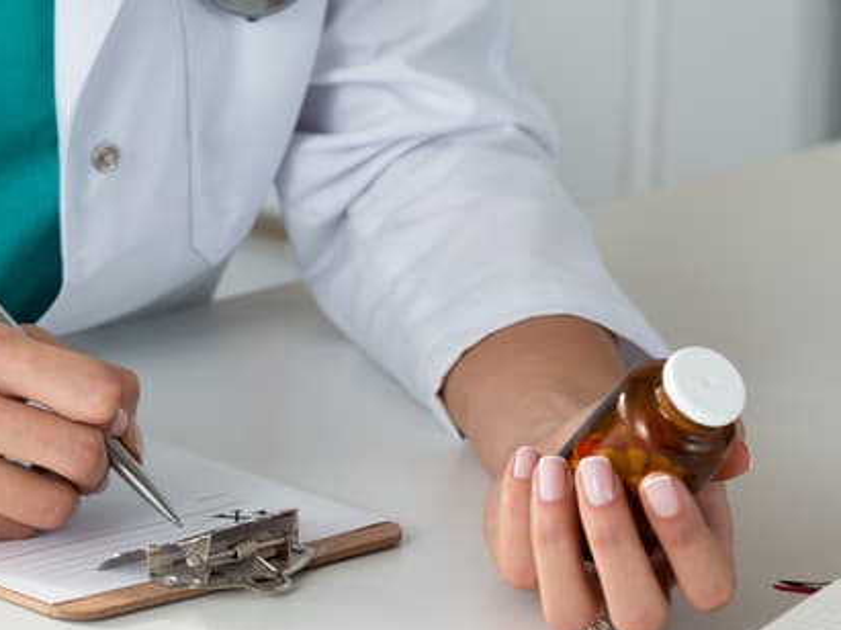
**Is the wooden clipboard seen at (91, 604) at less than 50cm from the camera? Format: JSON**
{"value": false}

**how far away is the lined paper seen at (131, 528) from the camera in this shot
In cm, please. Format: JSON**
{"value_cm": 107.9}

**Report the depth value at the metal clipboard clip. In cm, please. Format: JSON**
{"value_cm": 103.5}

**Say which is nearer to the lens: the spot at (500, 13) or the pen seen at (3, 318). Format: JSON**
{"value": "pen seen at (3, 318)"}

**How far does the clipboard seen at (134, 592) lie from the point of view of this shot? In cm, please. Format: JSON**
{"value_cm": 101.6}

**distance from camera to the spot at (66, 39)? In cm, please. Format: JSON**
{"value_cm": 127.0}

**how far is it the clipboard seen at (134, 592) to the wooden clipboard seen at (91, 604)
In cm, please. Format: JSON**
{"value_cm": 1.7}

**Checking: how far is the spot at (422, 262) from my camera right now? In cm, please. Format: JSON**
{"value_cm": 128.2}

